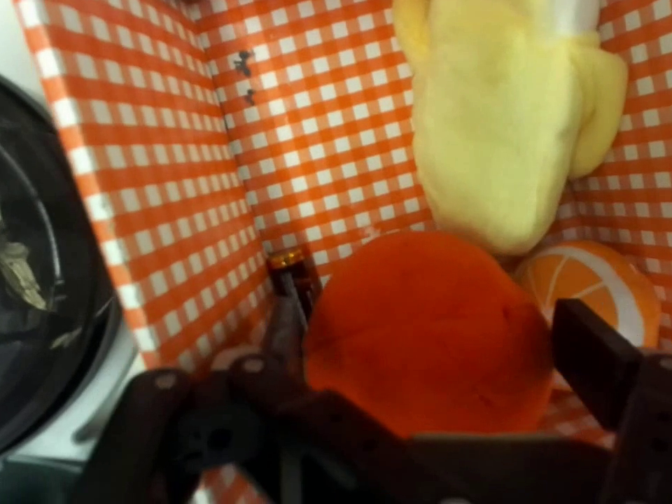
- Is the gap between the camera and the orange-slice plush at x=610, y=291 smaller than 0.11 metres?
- No
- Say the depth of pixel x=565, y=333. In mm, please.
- 155 millimetres
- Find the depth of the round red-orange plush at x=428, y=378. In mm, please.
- 154 millimetres
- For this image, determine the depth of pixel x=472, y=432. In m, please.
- 0.155 metres
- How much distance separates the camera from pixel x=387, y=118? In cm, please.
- 21.2 centimetres
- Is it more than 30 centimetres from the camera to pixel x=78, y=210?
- No
